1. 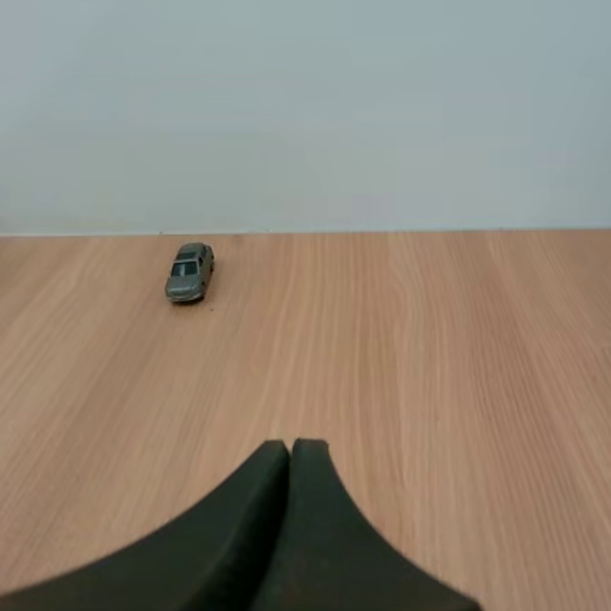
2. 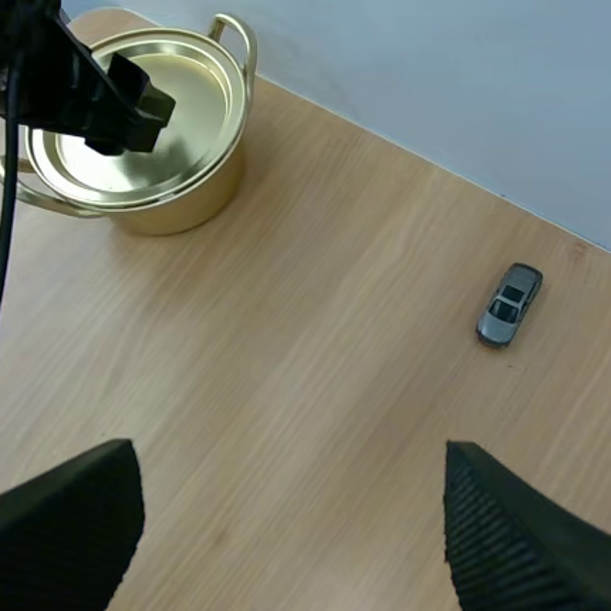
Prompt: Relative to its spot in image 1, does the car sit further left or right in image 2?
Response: right

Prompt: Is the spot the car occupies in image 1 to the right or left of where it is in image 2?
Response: left

